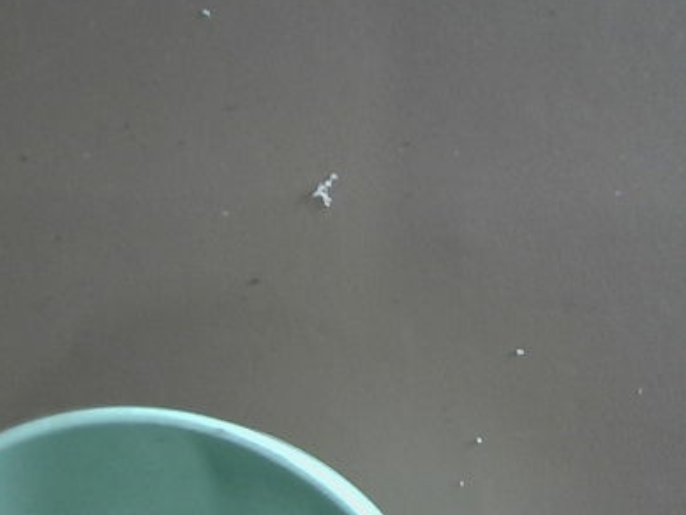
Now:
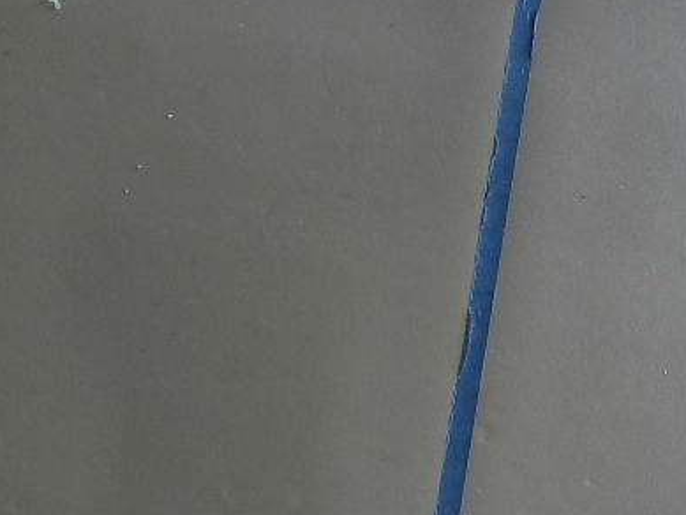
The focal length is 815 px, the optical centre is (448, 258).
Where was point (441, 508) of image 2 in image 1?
out of view
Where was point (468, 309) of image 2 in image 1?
out of view
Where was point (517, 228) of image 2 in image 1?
out of view
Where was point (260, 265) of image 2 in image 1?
out of view
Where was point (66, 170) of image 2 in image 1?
[361, 457]
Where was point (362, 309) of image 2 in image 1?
out of view
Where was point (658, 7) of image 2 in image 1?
out of view
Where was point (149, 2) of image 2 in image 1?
[466, 177]
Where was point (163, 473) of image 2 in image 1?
out of view
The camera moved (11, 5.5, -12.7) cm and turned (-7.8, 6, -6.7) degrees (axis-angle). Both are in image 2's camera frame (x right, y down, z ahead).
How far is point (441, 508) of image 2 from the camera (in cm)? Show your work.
In image 1: out of view, so can't triangulate
Depth ≈ 34.5 cm
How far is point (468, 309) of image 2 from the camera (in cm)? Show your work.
In image 1: out of view, so can't triangulate
Depth ≈ 34.2 cm
